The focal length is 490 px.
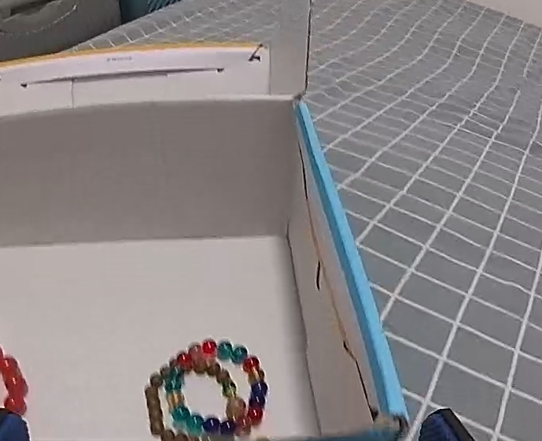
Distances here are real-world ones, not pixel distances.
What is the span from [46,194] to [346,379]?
0.855 feet

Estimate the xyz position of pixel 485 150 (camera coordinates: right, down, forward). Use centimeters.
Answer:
(27.4, -9.4, 57.4)

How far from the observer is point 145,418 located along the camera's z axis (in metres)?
0.26

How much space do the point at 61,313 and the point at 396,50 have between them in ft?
2.52

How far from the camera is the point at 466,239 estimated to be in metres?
0.41

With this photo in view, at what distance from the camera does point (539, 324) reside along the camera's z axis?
329 millimetres

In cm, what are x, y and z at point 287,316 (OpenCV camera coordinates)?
(1.2, 6.4, 32.5)

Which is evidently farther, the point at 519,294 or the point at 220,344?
the point at 519,294

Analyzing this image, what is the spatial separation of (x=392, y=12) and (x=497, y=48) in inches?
9.56

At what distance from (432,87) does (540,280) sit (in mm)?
447

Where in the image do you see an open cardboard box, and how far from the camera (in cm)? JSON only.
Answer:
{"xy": [91, 155], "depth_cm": 32.4}

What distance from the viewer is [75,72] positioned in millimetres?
514

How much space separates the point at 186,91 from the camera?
0.53 metres

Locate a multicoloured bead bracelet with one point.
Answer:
(209,391)

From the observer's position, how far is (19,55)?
0.82 metres

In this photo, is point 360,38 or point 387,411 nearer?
point 387,411

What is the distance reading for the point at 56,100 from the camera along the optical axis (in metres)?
0.51

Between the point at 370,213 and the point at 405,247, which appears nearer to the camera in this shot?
the point at 405,247

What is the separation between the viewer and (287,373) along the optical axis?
0.946 ft
